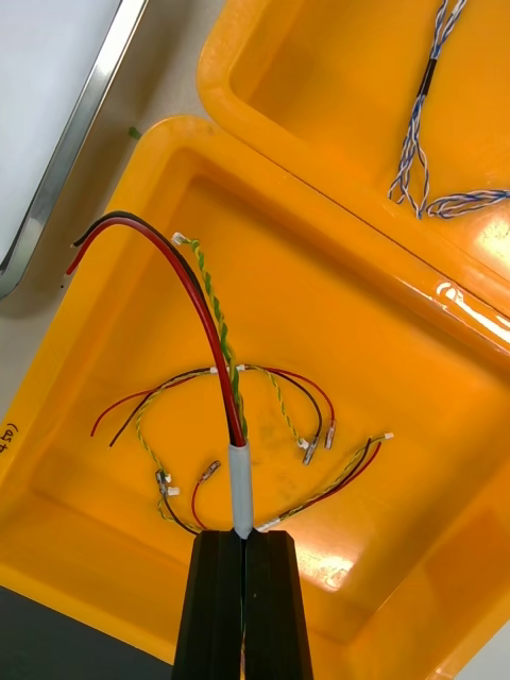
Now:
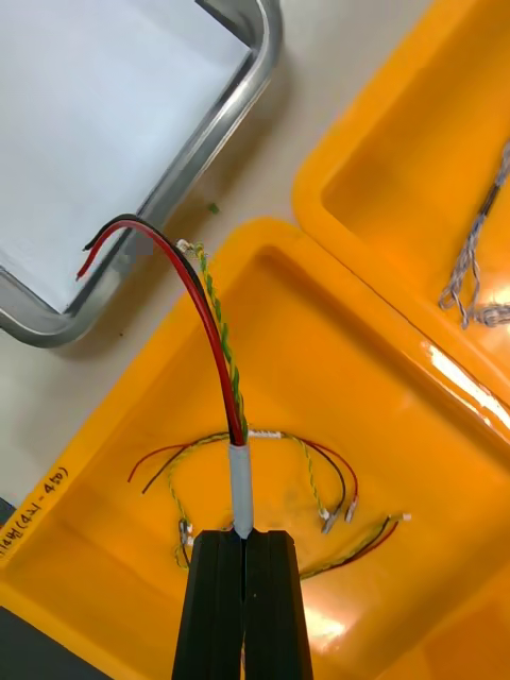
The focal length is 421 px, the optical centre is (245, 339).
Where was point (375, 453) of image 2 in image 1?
[346, 372]
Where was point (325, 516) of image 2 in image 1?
[304, 446]
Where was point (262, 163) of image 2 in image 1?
[178, 73]
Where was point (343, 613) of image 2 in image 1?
[339, 544]
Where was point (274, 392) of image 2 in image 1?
[230, 322]
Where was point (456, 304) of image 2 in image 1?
[406, 198]
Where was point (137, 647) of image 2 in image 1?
[127, 601]
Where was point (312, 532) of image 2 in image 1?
[294, 465]
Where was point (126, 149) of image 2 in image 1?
[30, 79]
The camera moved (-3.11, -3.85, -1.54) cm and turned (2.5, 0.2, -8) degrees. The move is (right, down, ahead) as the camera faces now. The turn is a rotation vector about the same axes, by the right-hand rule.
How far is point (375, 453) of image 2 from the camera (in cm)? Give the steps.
In image 1: (346, 372)
Lens distortion: small
Without the rotation = (346, 372) rotated by (-2.5, -0.2, 8) degrees = (338, 404)
Shift in y = 404 - 453 = -49 px
Pixels from centre = 404 - 339 = 65 px
Depth = (focal length × move down - pixels from centre × move ahead) / shift = (421 × (-3.85) - 65 × (-1.54)) / (-49) = (-1620.85 - (-100.1)) / (-49) = -1520.75 / (-49) = 31.0 cm
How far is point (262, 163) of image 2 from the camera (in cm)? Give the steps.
In image 1: (178, 73)
Lens distortion: small
Without the rotation = (178, 73) rotated by (-2.5, -0.2, 8) degrees = (214, 91)
Shift in y = 91 - 163 = -72 px
Pixels from centre = 91 - 339 = -248 px
Depth = (focal length × move down - pixels from centre × move ahead) / shift = (421 × (-3.85) - (-248) × (-1.54)) / (-72) = (-1620.85 - 381.92) / (-72) = -2002.77 / (-72) = 27.8 cm
